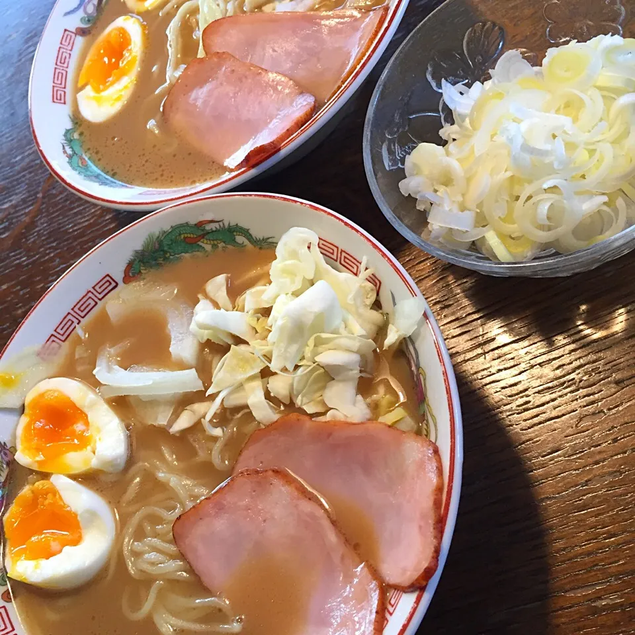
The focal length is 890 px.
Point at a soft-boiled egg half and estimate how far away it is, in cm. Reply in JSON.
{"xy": [57, 534], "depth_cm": 36.5}
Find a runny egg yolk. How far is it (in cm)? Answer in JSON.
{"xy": [53, 428], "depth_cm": 38.6}
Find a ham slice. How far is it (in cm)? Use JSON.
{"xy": [365, 488], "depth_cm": 33.3}
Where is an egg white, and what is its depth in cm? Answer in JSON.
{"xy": [72, 556], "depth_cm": 35.4}
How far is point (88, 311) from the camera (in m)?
0.406
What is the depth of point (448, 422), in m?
0.318
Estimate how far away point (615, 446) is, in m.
0.331
